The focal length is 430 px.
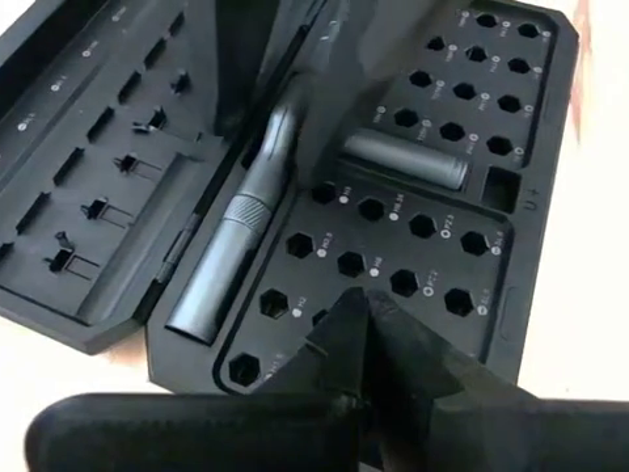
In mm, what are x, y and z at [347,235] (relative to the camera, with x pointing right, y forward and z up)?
(10, 135, 0)

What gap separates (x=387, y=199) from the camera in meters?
0.14

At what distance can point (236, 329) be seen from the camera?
12.3 cm

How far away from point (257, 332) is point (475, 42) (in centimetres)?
14.2

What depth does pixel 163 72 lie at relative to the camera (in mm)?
163

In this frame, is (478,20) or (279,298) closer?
(279,298)

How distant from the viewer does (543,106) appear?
0.16m

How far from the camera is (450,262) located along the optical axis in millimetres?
130

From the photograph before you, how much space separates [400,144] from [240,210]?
0.06 meters

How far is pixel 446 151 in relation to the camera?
0.15 m

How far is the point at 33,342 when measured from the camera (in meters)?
0.13

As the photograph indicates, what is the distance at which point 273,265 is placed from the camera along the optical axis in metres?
0.13

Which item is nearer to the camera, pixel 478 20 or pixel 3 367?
pixel 3 367

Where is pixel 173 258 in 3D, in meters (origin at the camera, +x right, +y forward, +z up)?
(-0.044, 0.130, -0.007)

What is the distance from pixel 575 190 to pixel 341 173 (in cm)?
8.1

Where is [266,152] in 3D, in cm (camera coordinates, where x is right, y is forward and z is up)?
(-1.6, 14.3, 2.8)

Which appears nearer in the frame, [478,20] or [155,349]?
[155,349]

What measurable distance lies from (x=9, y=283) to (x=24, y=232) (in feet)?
0.06

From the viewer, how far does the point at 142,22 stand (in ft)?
0.57

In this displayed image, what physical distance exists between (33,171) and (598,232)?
0.19 metres

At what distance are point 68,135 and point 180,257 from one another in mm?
66
